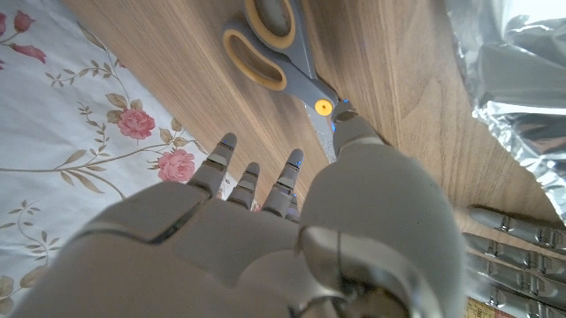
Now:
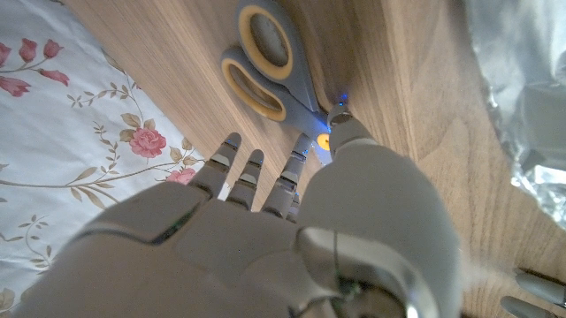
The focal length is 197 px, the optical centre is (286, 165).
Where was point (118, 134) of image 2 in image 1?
[105, 115]
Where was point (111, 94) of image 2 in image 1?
[94, 73]
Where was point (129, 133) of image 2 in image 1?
[116, 114]
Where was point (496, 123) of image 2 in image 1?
[462, 71]
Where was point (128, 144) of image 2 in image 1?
[116, 125]
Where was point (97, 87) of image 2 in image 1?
[77, 64]
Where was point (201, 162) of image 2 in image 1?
[191, 143]
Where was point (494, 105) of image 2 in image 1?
[461, 56]
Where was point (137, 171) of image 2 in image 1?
[128, 153]
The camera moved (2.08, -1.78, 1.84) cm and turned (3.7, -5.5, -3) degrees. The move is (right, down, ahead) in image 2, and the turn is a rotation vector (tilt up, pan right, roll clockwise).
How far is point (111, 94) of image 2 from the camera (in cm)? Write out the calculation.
In image 1: (94, 73)
Lens distortion: small, but non-square pixels can throw off triangulation
Depth by eye ≈ 29.0 cm
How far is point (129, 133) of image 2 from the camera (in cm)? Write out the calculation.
In image 1: (116, 114)
Lens distortion: small
With the camera's turn undone = (116, 114) rotated by (-3.7, 5.5, 3) degrees = (151, 123)
Parallax in x = 151 − 129 = 22 px
Pixels from centre = 151 − 286 = -135 px
Depth = (focal length × move right − pixels from centre × move ahead) / parallax = (197 × 2.08 − (-135) × 1.84) / 22 = (409.76 − (-248.4)) / 22 = 658.16 / 22 = 29.9 cm
